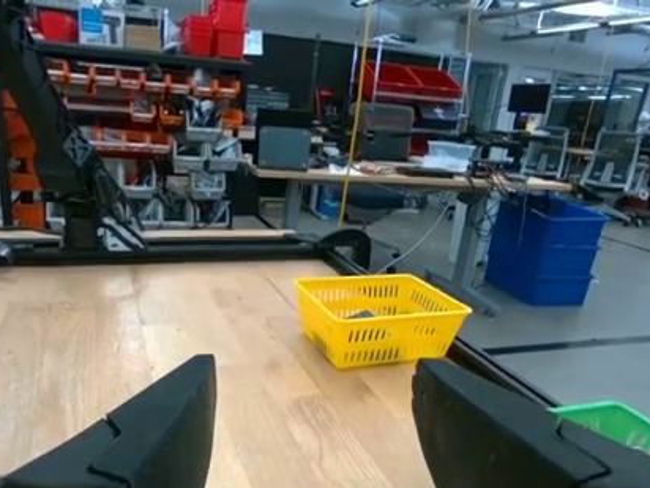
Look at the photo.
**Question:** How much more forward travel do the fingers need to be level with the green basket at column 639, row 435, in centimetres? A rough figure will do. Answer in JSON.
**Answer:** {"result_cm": 18}

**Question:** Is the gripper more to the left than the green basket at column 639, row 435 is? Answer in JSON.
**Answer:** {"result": true}

